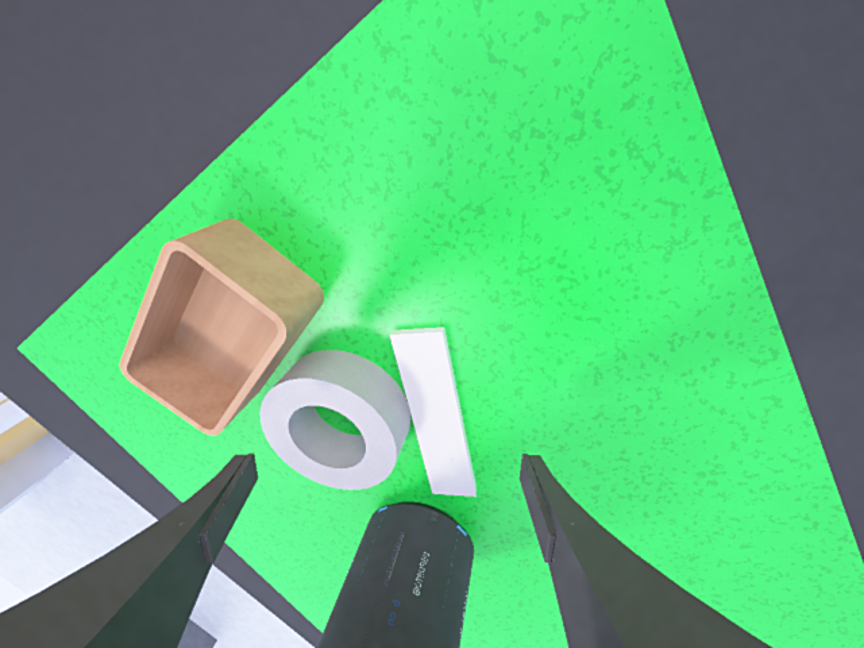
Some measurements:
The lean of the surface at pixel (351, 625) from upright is 0 degrees.
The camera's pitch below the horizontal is 58 degrees.
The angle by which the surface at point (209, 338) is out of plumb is 90 degrees.
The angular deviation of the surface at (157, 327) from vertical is 0 degrees.
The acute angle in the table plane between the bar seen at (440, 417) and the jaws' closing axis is 78 degrees.
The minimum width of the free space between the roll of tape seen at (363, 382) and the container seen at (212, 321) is 0.2 in.
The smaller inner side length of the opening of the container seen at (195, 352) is 1.5 in.
